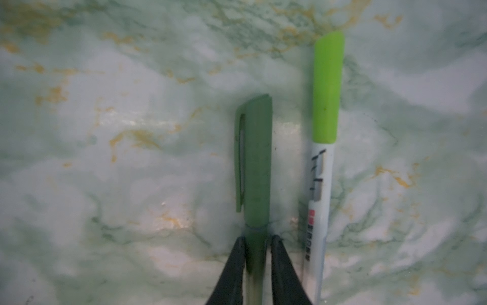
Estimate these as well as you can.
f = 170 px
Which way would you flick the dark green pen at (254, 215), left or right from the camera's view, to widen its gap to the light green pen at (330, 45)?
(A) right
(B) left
B
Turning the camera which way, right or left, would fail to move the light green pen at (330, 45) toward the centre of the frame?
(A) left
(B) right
A
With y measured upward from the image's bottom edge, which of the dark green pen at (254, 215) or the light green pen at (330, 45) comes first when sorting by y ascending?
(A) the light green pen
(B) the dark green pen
B
